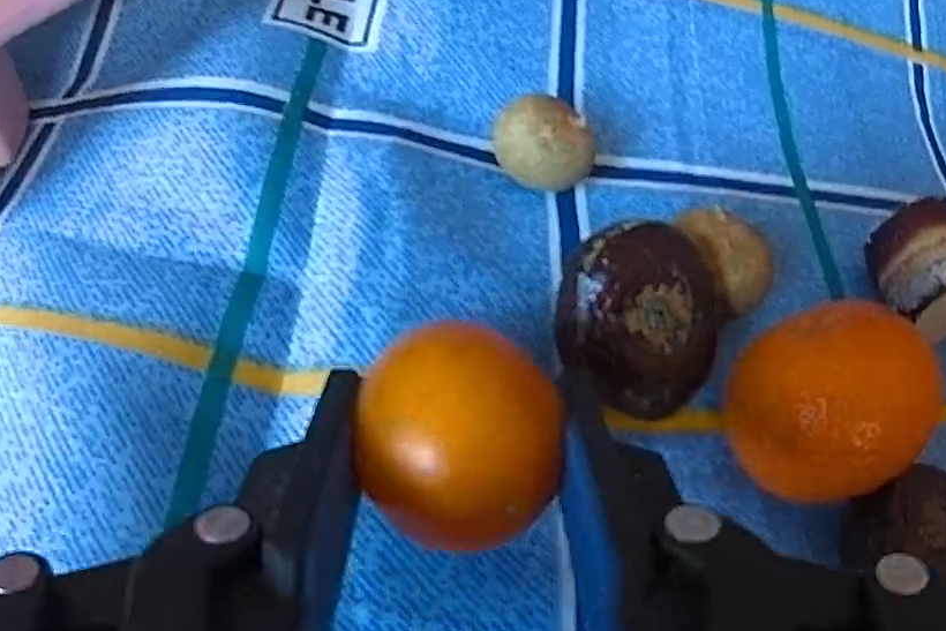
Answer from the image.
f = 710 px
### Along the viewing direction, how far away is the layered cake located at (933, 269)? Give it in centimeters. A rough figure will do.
15 cm.

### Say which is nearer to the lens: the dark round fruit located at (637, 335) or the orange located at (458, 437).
The orange.

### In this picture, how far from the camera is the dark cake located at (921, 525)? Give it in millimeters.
107 mm.

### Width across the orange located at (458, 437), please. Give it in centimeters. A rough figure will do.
4 cm.

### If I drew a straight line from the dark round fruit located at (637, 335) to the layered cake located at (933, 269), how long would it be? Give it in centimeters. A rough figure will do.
9 cm.

